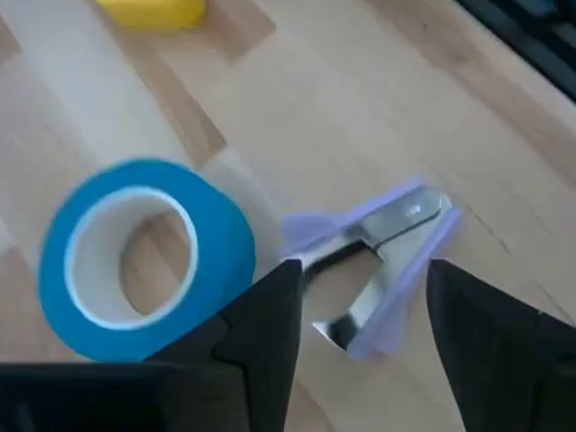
- Which side of the image centre is crowded by the roll, left or right?
= left
- Would sliding the pink staple remover a little leftward in the image bring it nearer to the roll?
= yes
- Counting pixel columns from the left edge, does the pink staple remover come after the middle column?
= yes
